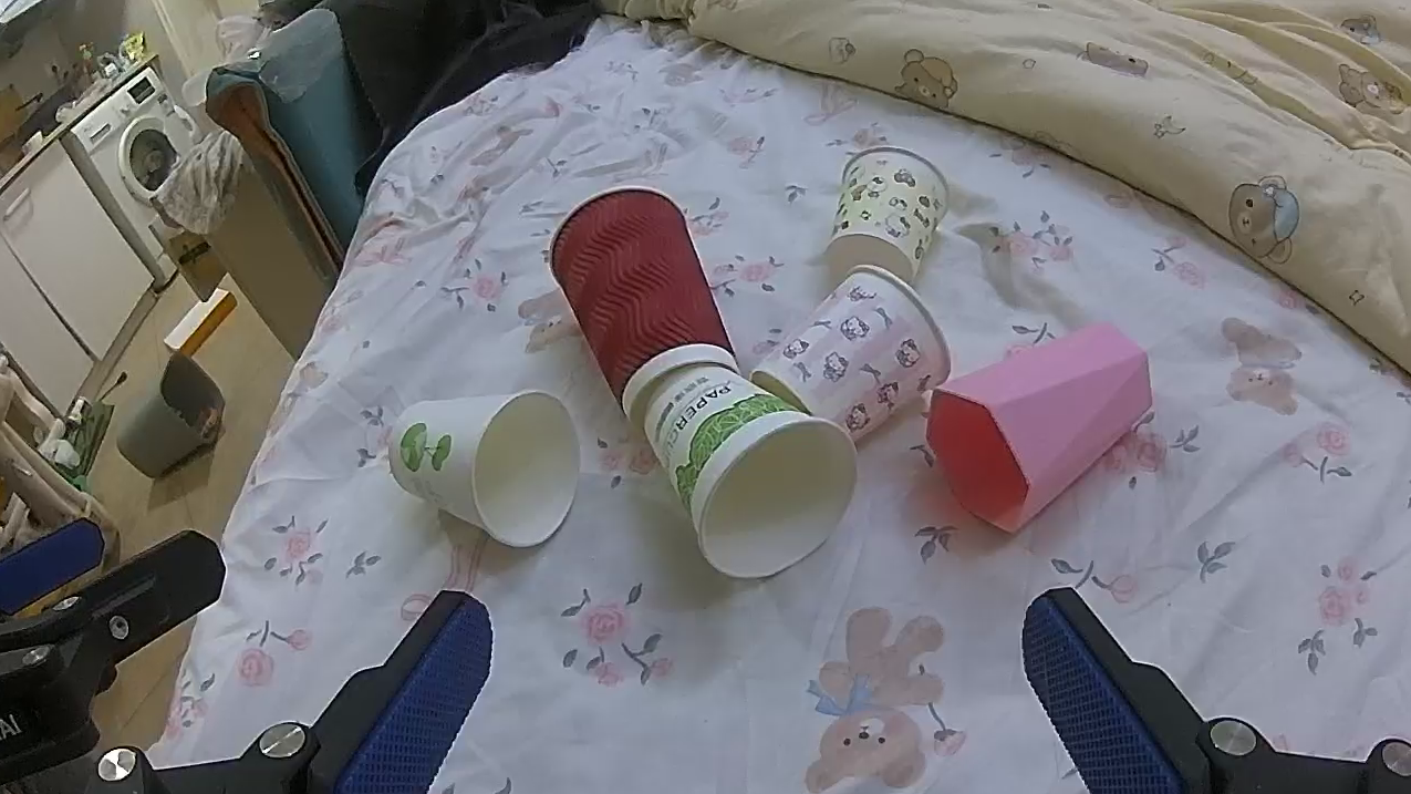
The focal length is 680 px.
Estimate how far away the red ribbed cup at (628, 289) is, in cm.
36.3
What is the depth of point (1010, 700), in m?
0.227
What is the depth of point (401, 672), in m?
0.083
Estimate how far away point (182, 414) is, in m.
1.112
